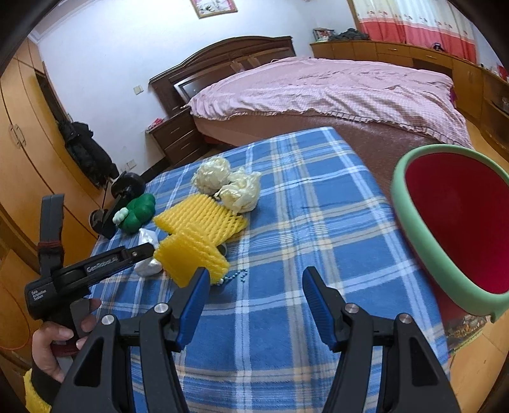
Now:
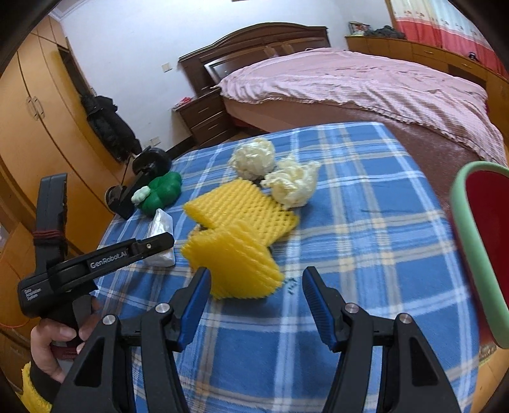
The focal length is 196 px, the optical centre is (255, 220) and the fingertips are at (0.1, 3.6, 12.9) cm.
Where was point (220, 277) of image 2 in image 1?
[184, 272]
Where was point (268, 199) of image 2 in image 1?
[221, 208]
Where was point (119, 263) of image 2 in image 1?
[111, 267]
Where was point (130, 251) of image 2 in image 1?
[120, 257]
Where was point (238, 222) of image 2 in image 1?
[189, 225]
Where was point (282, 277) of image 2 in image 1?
[234, 269]
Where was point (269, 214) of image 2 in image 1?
[220, 220]
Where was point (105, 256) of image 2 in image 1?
[99, 261]
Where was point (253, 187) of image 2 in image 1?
[209, 199]
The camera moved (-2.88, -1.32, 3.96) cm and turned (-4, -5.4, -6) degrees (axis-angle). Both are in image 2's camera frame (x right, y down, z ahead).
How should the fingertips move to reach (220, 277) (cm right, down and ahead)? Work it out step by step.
Match in image 1: (184, 272)
Lens distortion: small
Without the rotation = (184, 272) rotated by (4, 5.4, 6) degrees = (201, 250)
Shift in y = 250 - 277 = -27 px
Pixels from centre = 250 - 220 = 30 px
Depth = (focal length × move down - pixels from centre × move ahead) / shift = (196 × (-1.32) - 30 × 3.96) / (-27) = (-258.72 - 118.8) / (-27) = -377.52 / (-27) = 14.0 cm
Right of the camera ≈ -2.6 cm
Down from the camera ≈ 4.2 cm
Offset = (right, down, depth) - fingertips = (-2.6, 4.2, 14.0) - (0.1, 3.6, 12.9) = (-2.7, 0.6, 1.1) cm
Between the fingers? maybe
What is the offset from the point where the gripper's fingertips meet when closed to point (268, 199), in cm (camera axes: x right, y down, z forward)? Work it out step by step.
Match in image 1: (221, 208)
Lens distortion: small
Without the rotation = (221, 208) rotated by (4, 5.4, 6) degrees = (242, 192)
Shift in x = 242 - 268 = -26 px
Pixels from centre = 242 - 255 = -13 px
Depth = (focal length × move right - pixels from centre × move ahead) / shift = (196 × (-2.88) - (-13) × 3.96) / (-26) = (-564.48 - (-51.48)) / (-26) = -513 / (-26) = 19.7 cm
Right of the camera = (x - centre x) × depth / focal length = (268 - 255) × 19.7 / 196 = 1.3 cm
Down from the camera = (y - centre y) × depth / focal length = (199 - 220) × 19.7 / 196 = -2.1 cm
Offset = (right, down, depth) - fingertips = (1.3, -2.1, 19.7) - (0.1, 3.6, 12.9) = (1.2, -5.7, 6.8) cm
Between the fingers? no
